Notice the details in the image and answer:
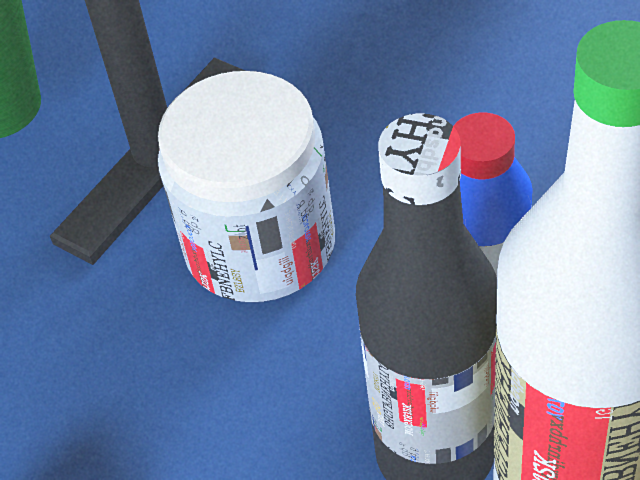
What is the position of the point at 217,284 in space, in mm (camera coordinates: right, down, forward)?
(-55, 24, 737)

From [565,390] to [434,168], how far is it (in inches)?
3.93

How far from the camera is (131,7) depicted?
2.316 feet

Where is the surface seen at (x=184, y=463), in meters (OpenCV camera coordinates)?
(-0.068, 0.113, 0.692)

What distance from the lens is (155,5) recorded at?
0.899 meters

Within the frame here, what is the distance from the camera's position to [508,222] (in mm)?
651

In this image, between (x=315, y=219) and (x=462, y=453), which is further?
(x=315, y=219)

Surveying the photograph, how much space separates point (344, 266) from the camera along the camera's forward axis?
0.757 meters

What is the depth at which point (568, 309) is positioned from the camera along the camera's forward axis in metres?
0.487

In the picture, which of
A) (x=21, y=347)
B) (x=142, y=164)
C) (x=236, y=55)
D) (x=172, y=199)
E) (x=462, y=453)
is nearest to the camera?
(x=462, y=453)

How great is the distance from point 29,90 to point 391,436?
306 millimetres

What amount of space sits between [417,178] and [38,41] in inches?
18.25

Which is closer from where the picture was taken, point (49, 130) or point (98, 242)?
point (98, 242)

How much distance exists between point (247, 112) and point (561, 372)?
9.98 inches

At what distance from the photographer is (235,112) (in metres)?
0.696

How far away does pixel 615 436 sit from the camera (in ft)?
1.768

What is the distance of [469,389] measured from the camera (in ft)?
1.937
